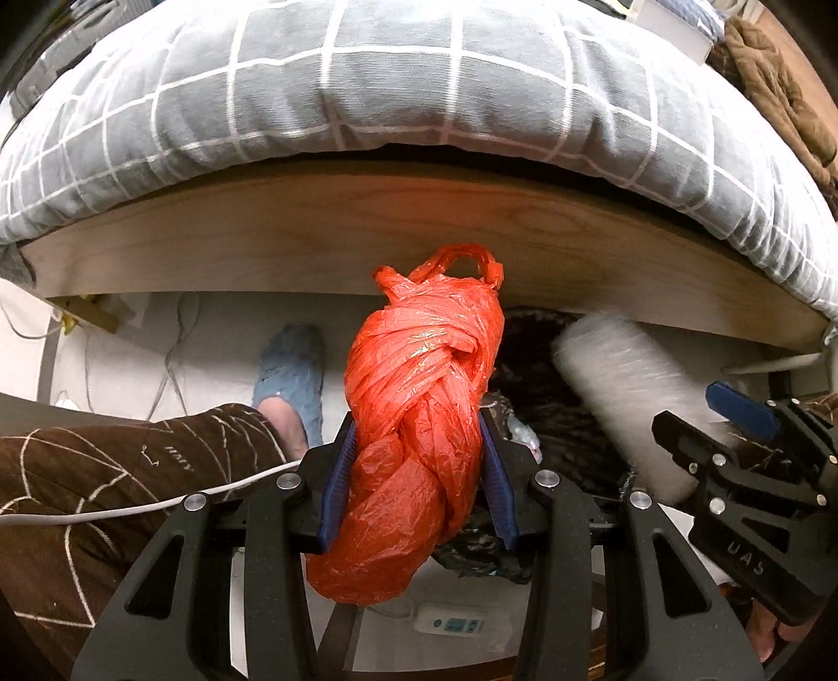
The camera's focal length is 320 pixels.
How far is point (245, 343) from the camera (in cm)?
53.9
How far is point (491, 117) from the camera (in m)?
0.099
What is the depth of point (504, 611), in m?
0.429
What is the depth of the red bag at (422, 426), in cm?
10.0
